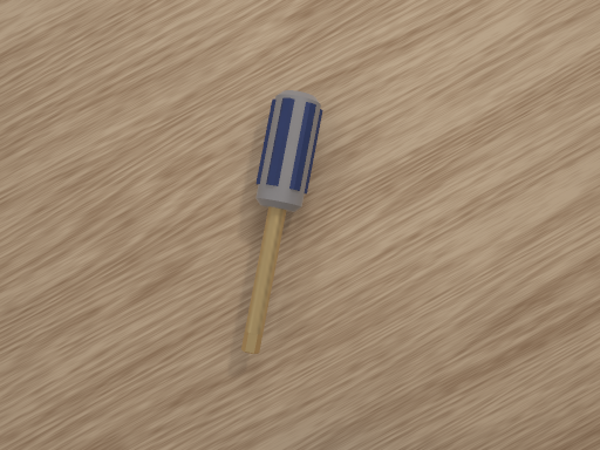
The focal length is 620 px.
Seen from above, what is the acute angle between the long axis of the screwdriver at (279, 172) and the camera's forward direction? 11°.
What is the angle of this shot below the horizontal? 88°.
